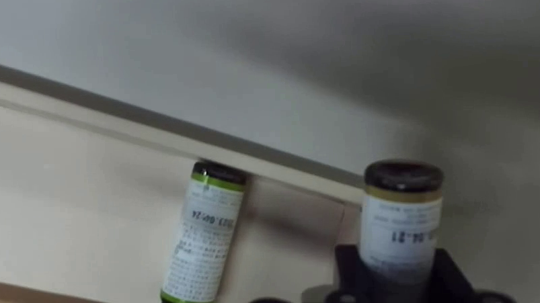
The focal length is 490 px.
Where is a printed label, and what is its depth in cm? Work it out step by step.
Location: (399, 224)
Edges: (396, 281), (402, 202)
Span in the image = sqrt((402 - 396)^2 + (281 - 202)^2) = 79 px
Physical span: about 2.5 cm
Distance from the camera = focal length * physical span / span in the image = 490 * 2.5 / 79 = 15.5 cm
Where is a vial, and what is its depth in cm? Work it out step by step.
Location: (216, 185)
Edges: (174, 248), (224, 261)
Span in the image = sqrt((224 - 174)^2 + (261 - 248)^2) = 52 px
Physical span: about 2.2 cm
Distance from the camera = focal length * physical span / span in the image = 490 * 2.2 / 52 = 20.7 cm
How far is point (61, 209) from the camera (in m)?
0.211
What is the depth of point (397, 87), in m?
0.244
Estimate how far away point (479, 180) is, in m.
0.264
